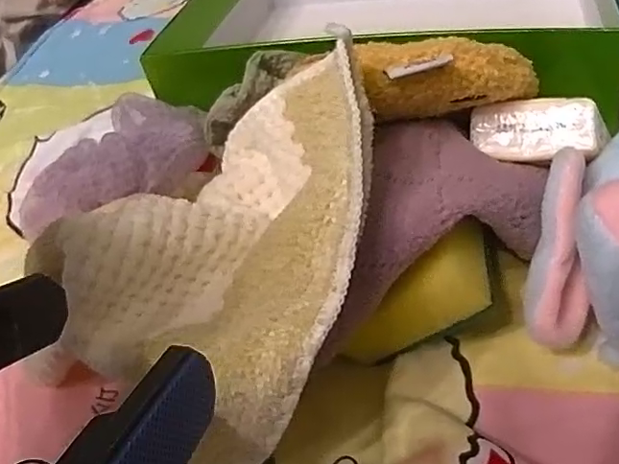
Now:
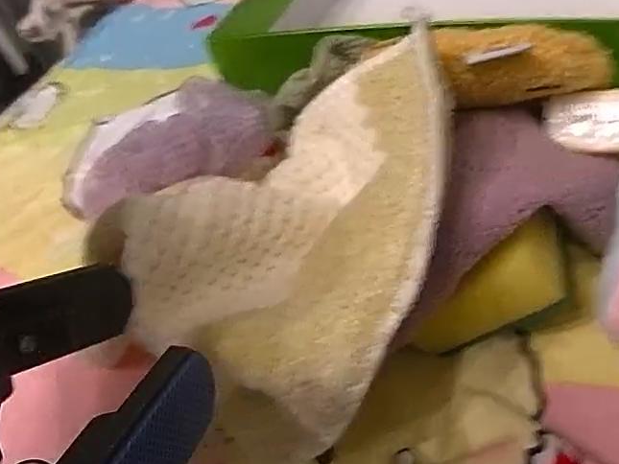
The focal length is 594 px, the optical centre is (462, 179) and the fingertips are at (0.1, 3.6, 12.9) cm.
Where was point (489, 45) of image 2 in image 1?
[412, 59]
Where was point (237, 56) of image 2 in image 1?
[169, 72]
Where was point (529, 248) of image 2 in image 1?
[455, 257]
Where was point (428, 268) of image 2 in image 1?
[352, 280]
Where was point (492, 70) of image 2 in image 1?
[416, 83]
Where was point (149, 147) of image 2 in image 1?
[86, 165]
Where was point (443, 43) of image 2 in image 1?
[367, 57]
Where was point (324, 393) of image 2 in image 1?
[258, 404]
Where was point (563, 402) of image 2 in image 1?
[495, 406]
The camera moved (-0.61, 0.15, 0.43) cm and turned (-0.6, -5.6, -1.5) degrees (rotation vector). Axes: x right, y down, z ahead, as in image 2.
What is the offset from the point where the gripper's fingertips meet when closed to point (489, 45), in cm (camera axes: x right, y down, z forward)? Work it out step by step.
In image 1: (412, 59)
Lens distortion: too large to triangulate
Depth by eye ≈ 20.3 cm
Right of the camera = (x − centre x) × depth / focal length = (489 − 462) × 20.3 / 594 = 0.9 cm
Down from the camera = (y − centre y) × depth / focal length = (45 − 179) × 20.3 / 594 = -4.6 cm
Offset = (right, down, depth) − fingertips = (0.9, -4.6, 20.3) − (0.1, 3.6, 12.9) = (0.8, -8.2, 7.4) cm
Is that point where the fingertips would close? no
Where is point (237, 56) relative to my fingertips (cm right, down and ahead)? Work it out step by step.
In image 1: (169, 72)
Lens distortion: too large to triangulate
Depth by eye ≈ 31.0 cm
Right of the camera ≈ -12.6 cm
Down from the camera ≈ -6.9 cm
Offset = (right, down, depth) − fingertips = (-12.6, -6.9, 31.0) − (0.1, 3.6, 12.9) = (-12.7, -10.5, 18.1) cm
Is that point where the fingertips would close? no
